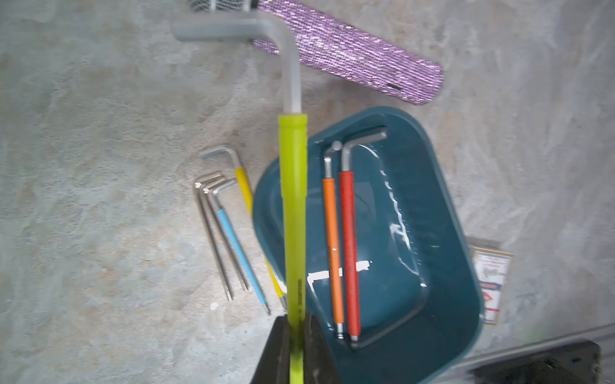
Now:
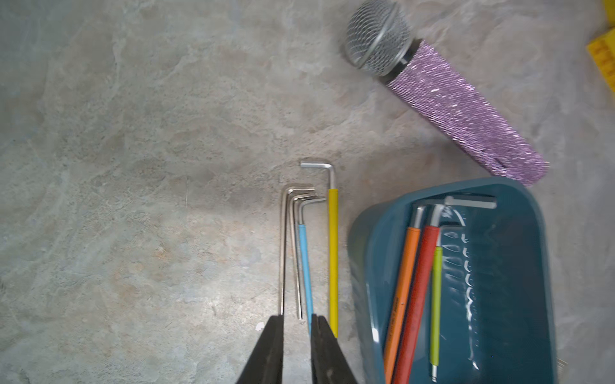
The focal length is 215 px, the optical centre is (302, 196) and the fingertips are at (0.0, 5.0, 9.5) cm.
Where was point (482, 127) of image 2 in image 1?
[363, 57]
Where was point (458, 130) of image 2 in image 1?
[340, 68]
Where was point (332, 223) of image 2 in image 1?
[248, 200]
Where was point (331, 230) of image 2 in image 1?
[248, 206]
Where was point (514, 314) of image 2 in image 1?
[435, 228]
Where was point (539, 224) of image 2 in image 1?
[426, 142]
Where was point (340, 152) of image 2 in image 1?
[236, 130]
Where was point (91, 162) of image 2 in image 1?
[14, 218]
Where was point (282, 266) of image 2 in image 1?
[215, 252]
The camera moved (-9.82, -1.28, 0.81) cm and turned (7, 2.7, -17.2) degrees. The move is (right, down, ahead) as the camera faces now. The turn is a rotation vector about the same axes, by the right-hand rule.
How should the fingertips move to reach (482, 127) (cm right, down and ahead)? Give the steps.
In image 1: (363, 57)
Lens distortion: small
Without the rotation = (363, 57) rotated by (-7, -2.7, 17.2) degrees = (381, 113)
Parallax in x = 381 - 482 = -101 px
Pixels from centre = 381 - 302 = 79 px
Depth = (focal length * move right - pixels from centre * move ahead) / parallax = (215 * (-9.82) - 79 * 0.81) / (-101) = (-2111.3 - 63.99) / (-101) = -2175.29 / (-101) = 21.5 cm
Right of the camera: about 18.1 cm
Down from the camera: about -6.5 cm
From the fingertips = (right, down, depth) - fingertips = (18.1, -6.5, 21.5) - (0.0, 5.0, 9.5) = (18.1, -11.5, 12.0) cm
Between the fingers? no
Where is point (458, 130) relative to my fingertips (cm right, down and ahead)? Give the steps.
In image 1: (340, 68)
Lens distortion: small
Without the rotation = (340, 68) rotated by (-7, -2.7, 17.2) degrees = (358, 116)
Parallax in x = 358 - 458 = -100 px
Pixels from centre = 358 - 302 = 56 px
Depth = (focal length * move right - pixels from centre * move ahead) / parallax = (215 * (-9.82) - 56 * 0.81) / (-100) = (-2111.3 - 45.36) / (-100) = -2156.66 / (-100) = 21.6 cm
Right of the camera: about 15.8 cm
Down from the camera: about -6.3 cm
From the fingertips = (right, down, depth) - fingertips = (15.8, -6.3, 21.6) - (0.0, 5.0, 9.5) = (15.8, -11.3, 12.1) cm
Between the fingers? no
